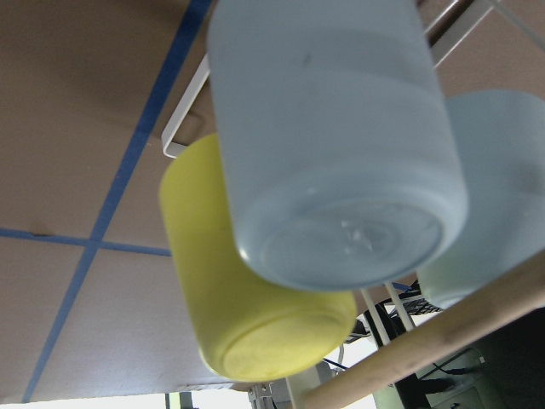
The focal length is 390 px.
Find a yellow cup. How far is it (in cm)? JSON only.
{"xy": [261, 331], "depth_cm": 12.2}
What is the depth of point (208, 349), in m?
0.130
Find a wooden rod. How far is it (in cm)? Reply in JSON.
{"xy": [515, 294], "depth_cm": 11.8}
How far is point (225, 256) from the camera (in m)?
0.125
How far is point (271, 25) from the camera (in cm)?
9.6
